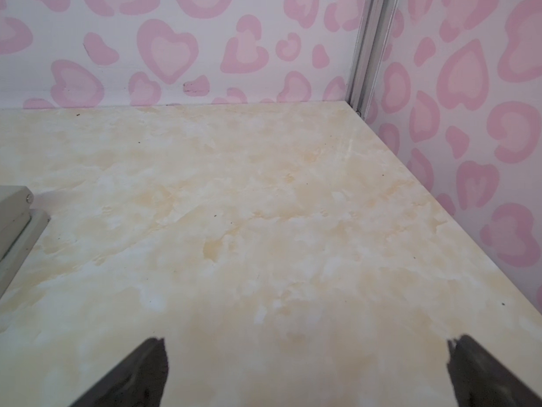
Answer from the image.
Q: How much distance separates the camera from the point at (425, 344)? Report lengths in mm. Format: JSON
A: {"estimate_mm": 197}
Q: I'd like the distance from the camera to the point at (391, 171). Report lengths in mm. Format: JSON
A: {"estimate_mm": 339}
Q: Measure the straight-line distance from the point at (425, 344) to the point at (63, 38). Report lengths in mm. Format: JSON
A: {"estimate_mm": 480}
